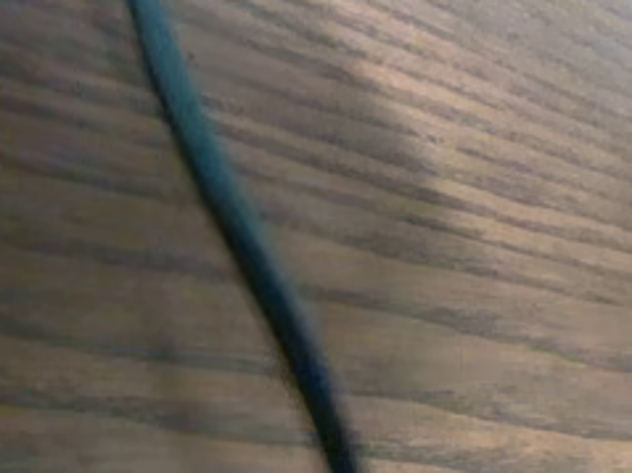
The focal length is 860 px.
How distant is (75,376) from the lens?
0.143 metres

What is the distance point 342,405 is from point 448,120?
0.231ft

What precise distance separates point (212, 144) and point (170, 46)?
0.018m

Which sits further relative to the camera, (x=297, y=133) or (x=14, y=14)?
(x=297, y=133)

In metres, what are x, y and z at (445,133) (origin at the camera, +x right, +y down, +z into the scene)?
(0.030, -0.023, 0.195)

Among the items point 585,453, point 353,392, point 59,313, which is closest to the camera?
point 59,313

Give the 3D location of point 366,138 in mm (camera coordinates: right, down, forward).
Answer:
(11, -20, 182)

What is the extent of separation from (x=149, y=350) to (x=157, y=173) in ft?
0.100

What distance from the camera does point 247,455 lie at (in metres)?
0.155

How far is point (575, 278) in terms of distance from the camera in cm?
21.0

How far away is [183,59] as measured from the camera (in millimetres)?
164

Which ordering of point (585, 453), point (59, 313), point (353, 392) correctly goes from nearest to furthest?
point (59, 313)
point (353, 392)
point (585, 453)

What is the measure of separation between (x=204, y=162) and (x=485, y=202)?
0.068 meters

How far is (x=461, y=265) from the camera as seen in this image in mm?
190

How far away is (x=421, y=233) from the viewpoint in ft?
0.610

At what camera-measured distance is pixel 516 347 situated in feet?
0.639

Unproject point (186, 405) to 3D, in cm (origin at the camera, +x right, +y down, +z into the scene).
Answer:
(-2.1, 2.9, 15.1)

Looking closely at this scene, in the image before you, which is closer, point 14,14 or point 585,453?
point 14,14

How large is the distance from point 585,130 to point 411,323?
0.082m

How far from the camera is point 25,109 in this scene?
0.484ft

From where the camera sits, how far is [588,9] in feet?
0.765

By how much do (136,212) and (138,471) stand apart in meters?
0.043
